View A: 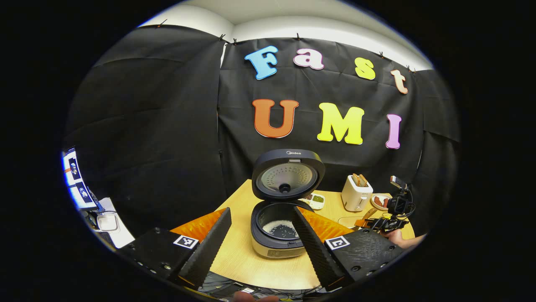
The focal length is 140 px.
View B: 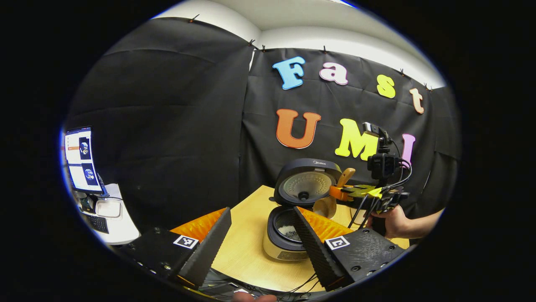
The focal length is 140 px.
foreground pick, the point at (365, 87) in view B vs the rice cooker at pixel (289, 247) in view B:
rice cooker at pixel (289, 247) in view B
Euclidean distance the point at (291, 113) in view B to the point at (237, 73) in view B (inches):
20.8
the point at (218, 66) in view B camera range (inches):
26.6
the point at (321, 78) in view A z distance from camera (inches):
28.3
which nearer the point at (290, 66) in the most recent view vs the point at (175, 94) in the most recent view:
point at (175, 94) in the most recent view
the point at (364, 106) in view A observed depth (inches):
27.5
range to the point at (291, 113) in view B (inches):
35.1
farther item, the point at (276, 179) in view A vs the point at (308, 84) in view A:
point at (308, 84) in view A
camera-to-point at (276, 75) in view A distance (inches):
30.7
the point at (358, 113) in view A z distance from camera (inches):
28.8
